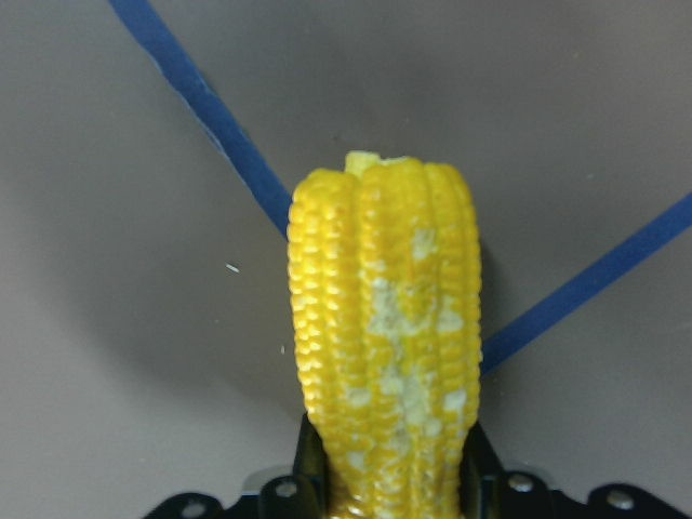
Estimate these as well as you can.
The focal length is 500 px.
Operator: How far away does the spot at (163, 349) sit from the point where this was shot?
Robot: 6.6 inches or so.
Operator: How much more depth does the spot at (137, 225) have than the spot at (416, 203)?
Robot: I'd say 1.8 inches.
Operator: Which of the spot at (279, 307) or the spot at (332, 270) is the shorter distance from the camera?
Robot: The spot at (332, 270) is closest.
